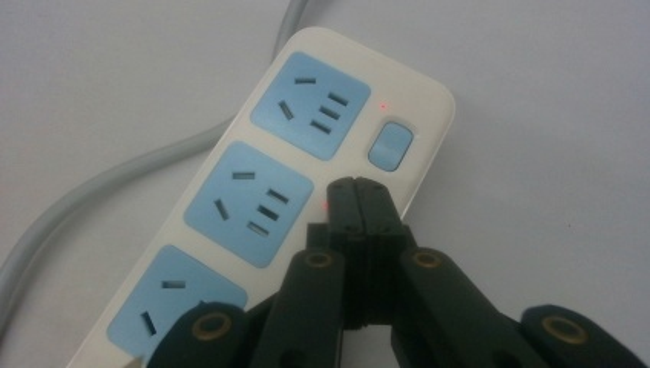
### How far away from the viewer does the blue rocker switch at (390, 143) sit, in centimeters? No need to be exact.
I'd say 12 cm.

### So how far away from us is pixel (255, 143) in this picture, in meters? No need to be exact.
Roughly 0.12 m from the viewpoint.

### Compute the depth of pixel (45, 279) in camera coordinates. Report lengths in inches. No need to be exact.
I'd estimate 5 in.

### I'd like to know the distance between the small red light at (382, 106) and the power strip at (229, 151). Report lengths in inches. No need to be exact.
Roughly 2 in.

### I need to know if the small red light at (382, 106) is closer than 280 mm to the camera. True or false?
True.

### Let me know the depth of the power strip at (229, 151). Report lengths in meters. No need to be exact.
Looks like 0.12 m.

